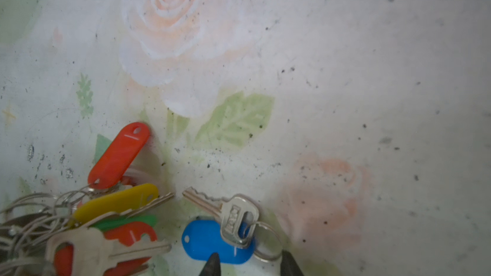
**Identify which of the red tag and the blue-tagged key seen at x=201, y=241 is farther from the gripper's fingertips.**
The red tag

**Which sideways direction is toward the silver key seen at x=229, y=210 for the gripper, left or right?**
Left

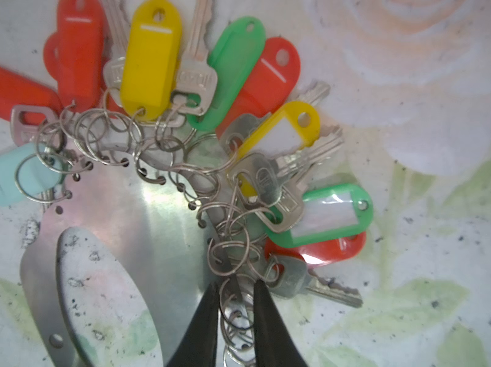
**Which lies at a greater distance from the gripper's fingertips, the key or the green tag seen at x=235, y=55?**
The green tag

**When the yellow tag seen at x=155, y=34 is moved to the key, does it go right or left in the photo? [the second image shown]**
Right

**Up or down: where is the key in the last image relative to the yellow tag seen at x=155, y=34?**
Down

